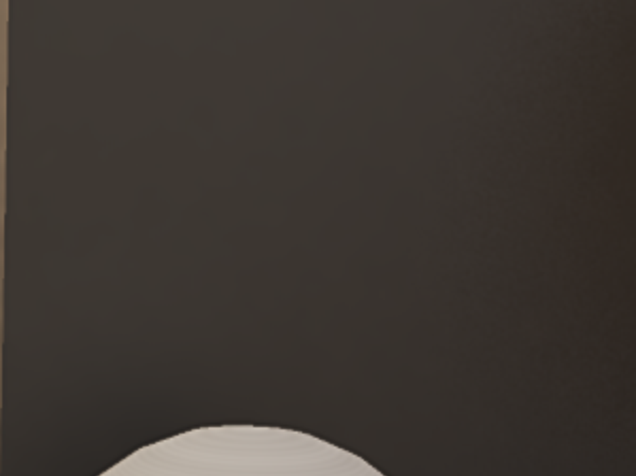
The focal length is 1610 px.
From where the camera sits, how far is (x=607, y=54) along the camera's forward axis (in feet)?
1.062

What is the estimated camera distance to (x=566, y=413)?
326 millimetres

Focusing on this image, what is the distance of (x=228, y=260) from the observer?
30.6 cm

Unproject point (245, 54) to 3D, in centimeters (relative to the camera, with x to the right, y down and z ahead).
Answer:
(-1.4, -3.5, 30.5)

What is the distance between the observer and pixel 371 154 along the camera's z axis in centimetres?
31.2

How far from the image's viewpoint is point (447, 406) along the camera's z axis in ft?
1.048

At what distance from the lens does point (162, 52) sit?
0.987 feet

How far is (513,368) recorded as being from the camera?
0.323 m

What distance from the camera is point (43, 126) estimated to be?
0.970ft

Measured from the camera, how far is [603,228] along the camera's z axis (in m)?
0.326
